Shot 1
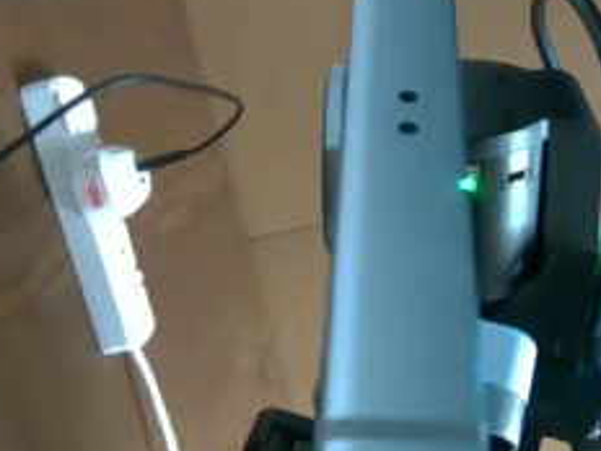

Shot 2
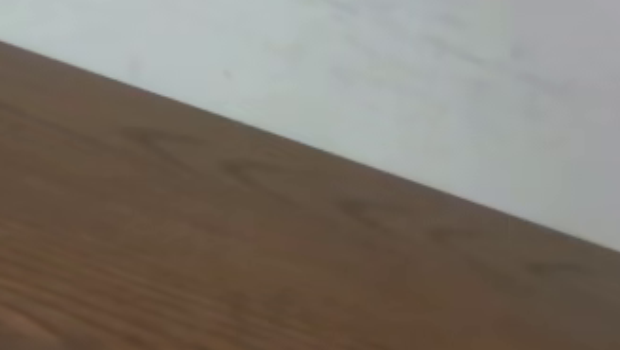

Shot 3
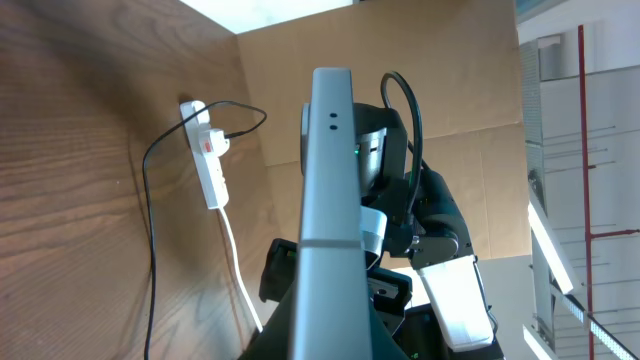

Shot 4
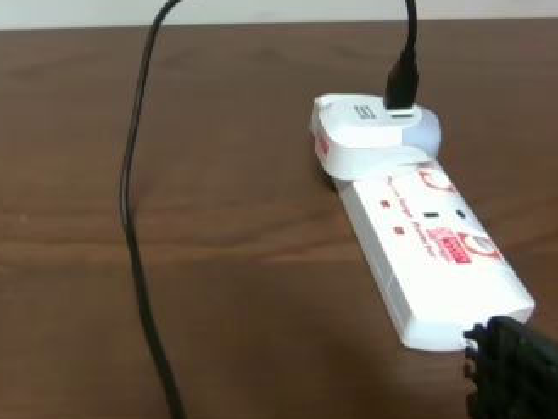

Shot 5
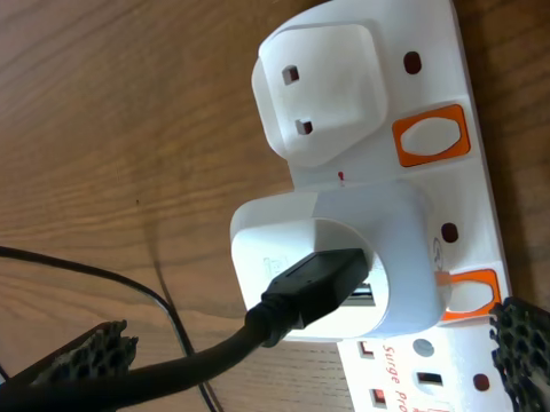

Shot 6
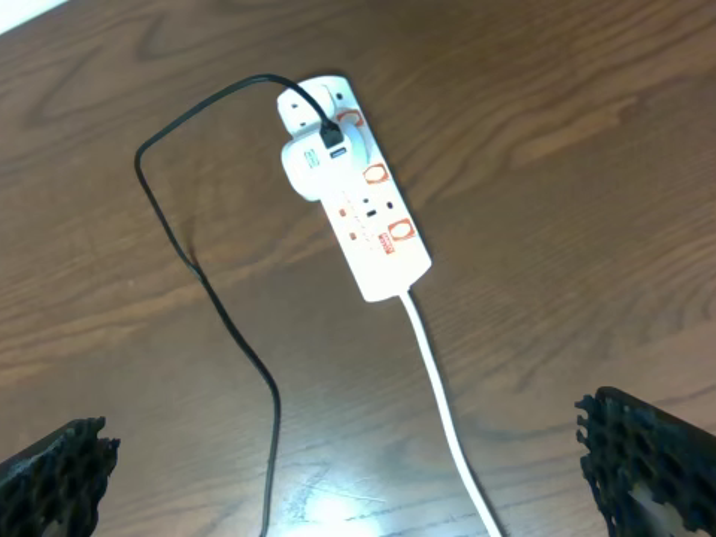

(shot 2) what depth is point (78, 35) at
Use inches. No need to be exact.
About 22 inches.
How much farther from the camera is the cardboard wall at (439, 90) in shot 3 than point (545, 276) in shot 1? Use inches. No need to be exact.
27 inches.
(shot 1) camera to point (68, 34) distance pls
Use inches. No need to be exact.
About 29 inches.
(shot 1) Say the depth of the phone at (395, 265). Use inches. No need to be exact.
About 3 inches.
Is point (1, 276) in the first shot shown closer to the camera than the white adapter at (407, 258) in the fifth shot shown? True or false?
False.
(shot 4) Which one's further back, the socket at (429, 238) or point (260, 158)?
Point (260, 158).
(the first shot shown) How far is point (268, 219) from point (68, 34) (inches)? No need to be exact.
About 16 inches.
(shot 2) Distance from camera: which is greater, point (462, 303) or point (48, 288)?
Point (462, 303).
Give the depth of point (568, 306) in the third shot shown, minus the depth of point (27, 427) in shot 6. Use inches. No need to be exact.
104 inches.
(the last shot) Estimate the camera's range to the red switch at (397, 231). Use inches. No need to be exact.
About 16 inches.
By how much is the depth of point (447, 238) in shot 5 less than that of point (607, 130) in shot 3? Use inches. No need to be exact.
109 inches.
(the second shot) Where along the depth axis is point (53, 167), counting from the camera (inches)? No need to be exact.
About 17 inches.
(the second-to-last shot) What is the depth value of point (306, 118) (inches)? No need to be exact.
About 5 inches.
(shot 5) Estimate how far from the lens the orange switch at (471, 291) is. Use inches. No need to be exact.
About 5 inches.
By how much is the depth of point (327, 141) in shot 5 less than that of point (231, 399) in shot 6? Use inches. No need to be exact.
12 inches.
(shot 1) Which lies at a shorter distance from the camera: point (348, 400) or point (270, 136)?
Point (348, 400).
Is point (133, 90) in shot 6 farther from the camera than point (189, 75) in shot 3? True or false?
False.
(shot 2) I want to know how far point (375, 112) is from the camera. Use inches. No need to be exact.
About 25 inches.
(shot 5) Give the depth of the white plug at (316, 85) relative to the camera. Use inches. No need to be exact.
About 5 inches.
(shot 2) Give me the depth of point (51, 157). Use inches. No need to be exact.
About 17 inches.
